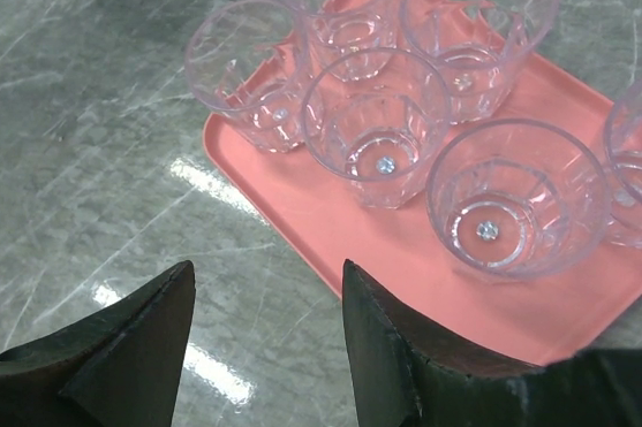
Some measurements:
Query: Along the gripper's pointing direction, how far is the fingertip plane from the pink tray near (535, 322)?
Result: Approx. 0.05 metres.
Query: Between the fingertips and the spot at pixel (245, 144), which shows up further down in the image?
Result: The fingertips are further down in the image.
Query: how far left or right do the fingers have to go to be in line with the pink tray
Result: It comes to 0.16 metres to the right.
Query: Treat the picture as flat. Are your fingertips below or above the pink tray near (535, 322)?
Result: In the picture, the fingertips are above the pink tray near (535, 322).
